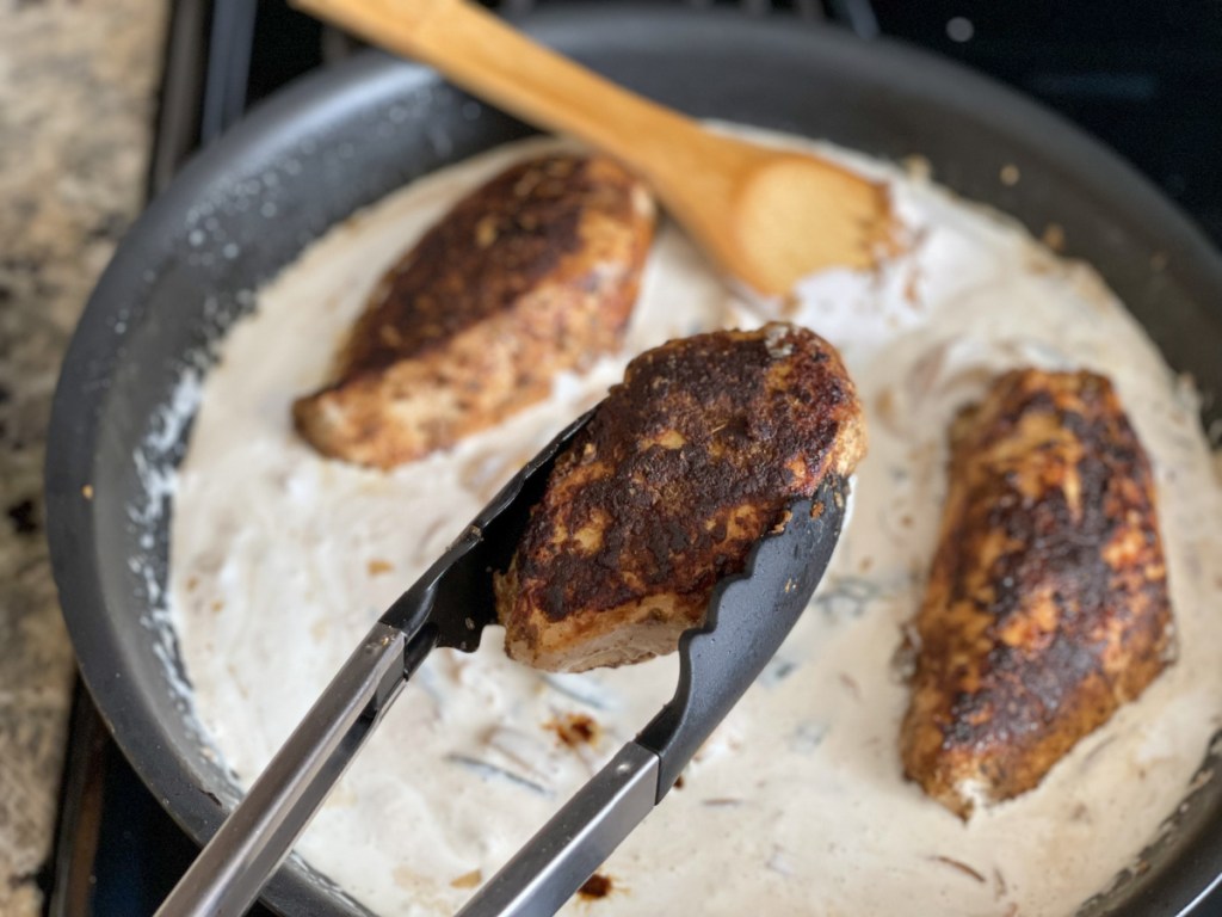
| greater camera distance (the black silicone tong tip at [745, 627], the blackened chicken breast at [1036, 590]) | The blackened chicken breast. |
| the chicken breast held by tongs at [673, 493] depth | 50 cm. |
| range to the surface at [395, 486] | 65 cm. |
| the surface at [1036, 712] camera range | 57 cm. |
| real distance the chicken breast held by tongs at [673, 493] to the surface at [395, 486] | 18 cm. |
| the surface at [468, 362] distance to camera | 65 cm. |
